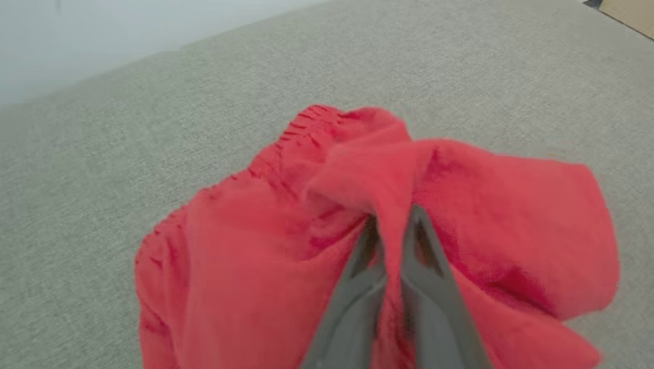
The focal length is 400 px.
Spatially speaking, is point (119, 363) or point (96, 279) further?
point (96, 279)

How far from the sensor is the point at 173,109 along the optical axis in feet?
0.932

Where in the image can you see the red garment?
(235, 288)

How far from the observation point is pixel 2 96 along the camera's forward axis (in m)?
0.431

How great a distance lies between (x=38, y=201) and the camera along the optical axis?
0.234 metres

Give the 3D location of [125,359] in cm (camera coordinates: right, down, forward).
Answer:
(-8.5, 7.5, 17.7)

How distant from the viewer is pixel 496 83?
30.2 cm

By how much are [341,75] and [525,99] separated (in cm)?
14.2

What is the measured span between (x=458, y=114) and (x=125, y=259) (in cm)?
22.1

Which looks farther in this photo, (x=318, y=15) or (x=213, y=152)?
(x=318, y=15)

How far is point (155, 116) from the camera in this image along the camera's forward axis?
279 mm

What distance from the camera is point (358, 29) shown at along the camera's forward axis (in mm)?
351

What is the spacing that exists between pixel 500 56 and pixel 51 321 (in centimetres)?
34.6

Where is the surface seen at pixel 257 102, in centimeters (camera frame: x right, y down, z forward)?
(-4.6, -5.6, 28.5)

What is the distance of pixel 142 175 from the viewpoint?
243 mm

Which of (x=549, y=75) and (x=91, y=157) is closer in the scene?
(x=91, y=157)

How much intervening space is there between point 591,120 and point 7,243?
0.374 meters

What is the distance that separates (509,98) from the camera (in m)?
0.290
